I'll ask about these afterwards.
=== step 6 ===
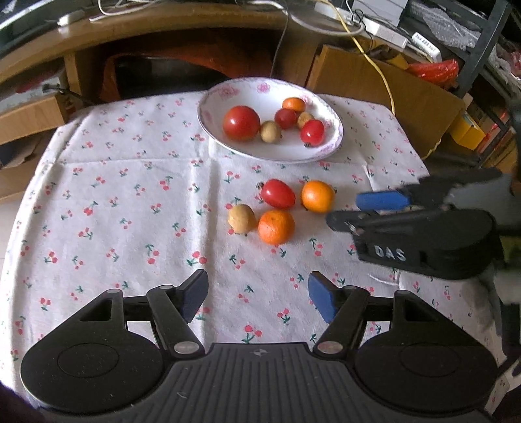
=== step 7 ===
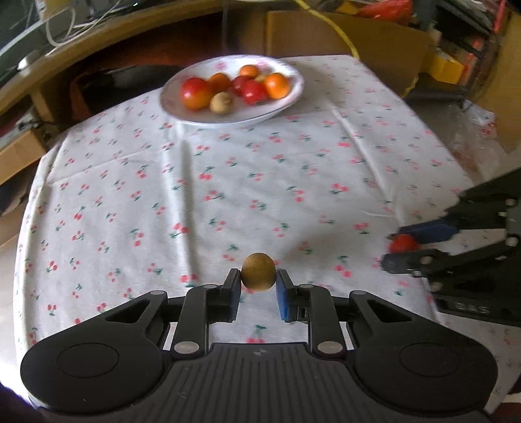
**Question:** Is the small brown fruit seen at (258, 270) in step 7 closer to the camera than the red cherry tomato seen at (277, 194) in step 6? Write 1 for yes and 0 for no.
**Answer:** 1

